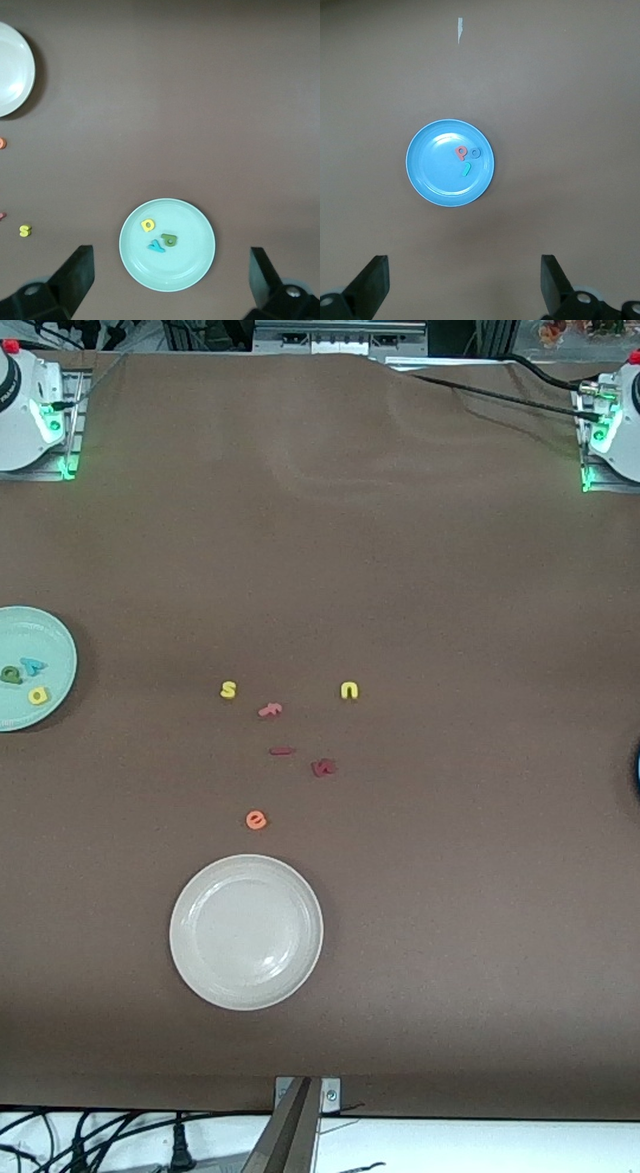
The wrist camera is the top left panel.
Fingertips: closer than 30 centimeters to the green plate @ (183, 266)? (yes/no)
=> no
